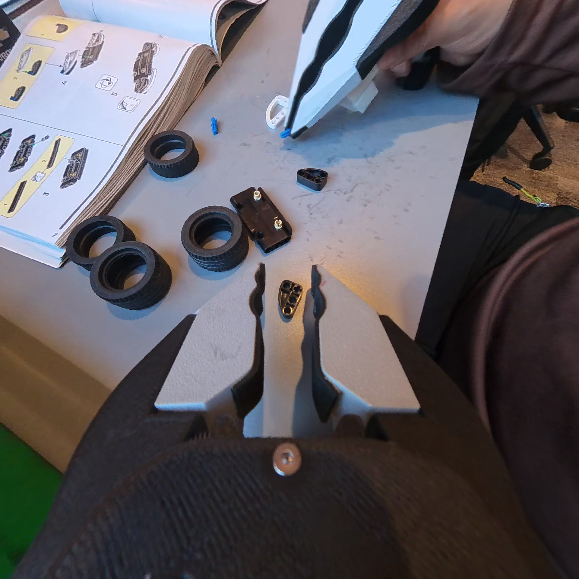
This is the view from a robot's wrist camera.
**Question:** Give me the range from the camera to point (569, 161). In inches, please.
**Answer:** I'd estimate 42.1 in.

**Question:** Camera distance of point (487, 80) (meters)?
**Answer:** Close to 0.229 m.

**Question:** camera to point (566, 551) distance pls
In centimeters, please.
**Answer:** Depth: 12.2 cm.

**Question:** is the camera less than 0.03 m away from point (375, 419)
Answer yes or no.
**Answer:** No

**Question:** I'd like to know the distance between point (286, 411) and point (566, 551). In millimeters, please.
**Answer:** Close to 155 mm.

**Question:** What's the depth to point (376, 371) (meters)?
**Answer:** 0.073 m, roughly.

